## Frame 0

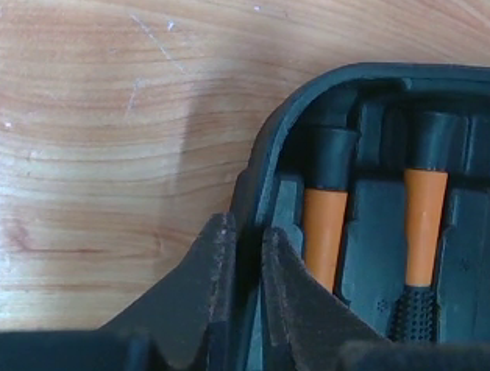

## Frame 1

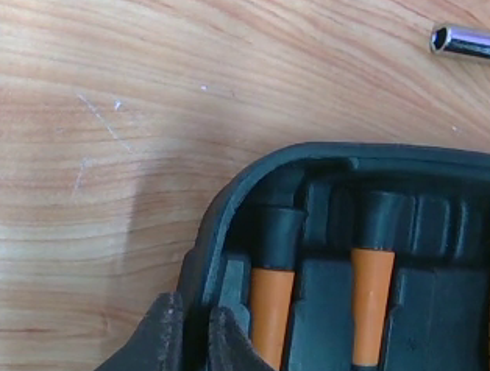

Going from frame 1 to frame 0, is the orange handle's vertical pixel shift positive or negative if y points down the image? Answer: negative
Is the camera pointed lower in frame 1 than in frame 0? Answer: no
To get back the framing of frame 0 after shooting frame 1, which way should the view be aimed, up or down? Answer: down
